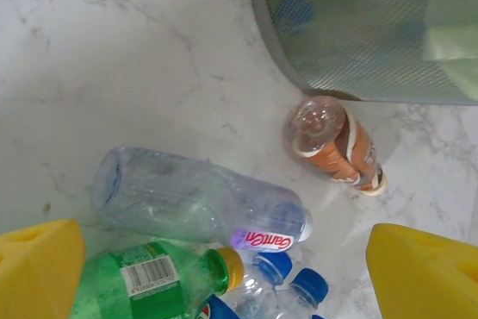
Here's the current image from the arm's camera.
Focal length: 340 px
Comparing the yellow cap @ 235,268 and the green bottle, the more distant object is the yellow cap.
Tip to tip, the barcode measures about 3 cm.
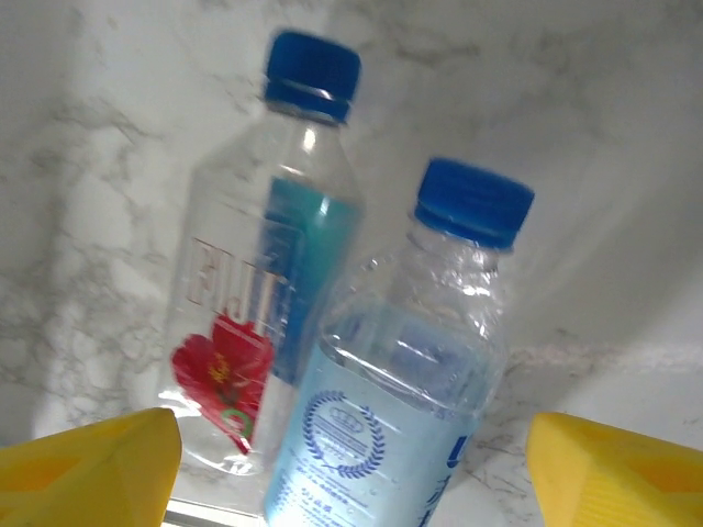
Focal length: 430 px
Tip to tip, the blue cap @ 467,202 measures about 3 cm.
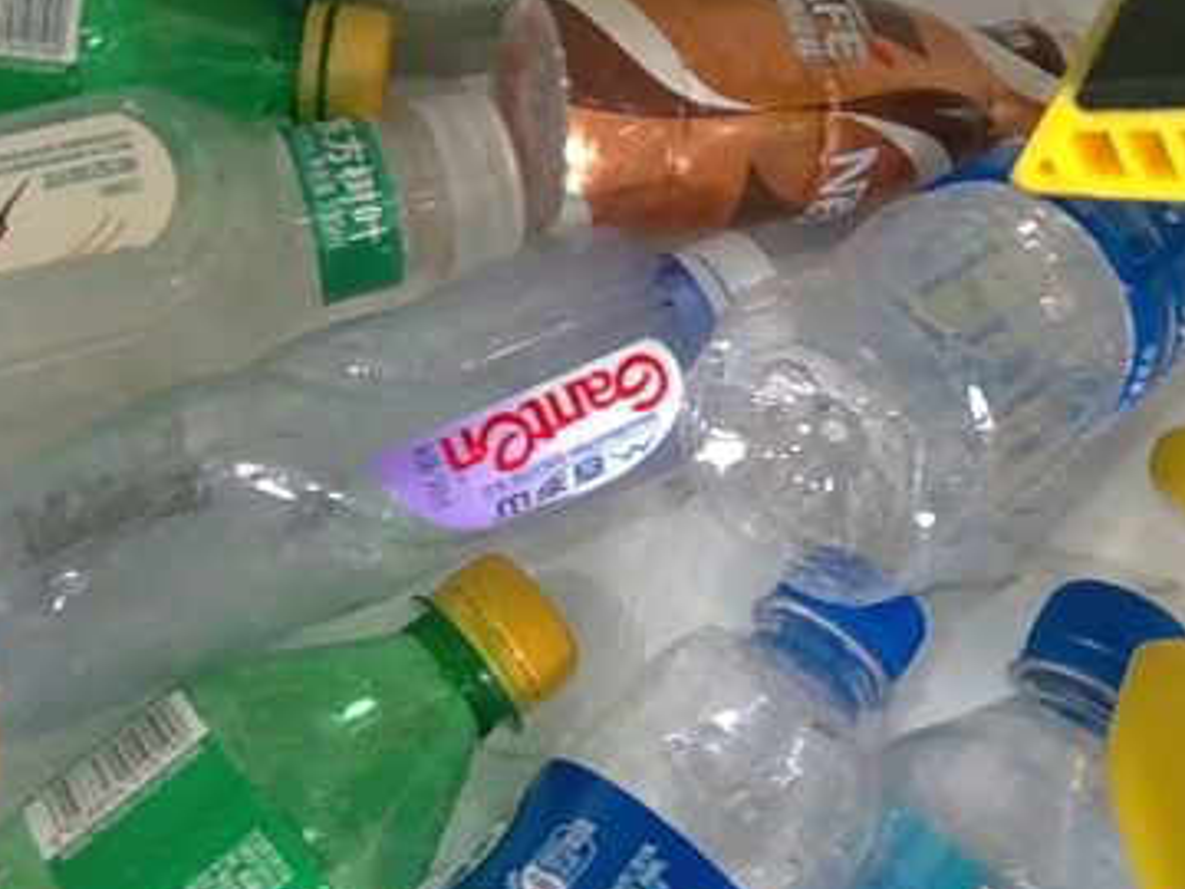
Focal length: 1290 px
Tip to tip, the yellow cap @ 492,600 measures about 3 cm.
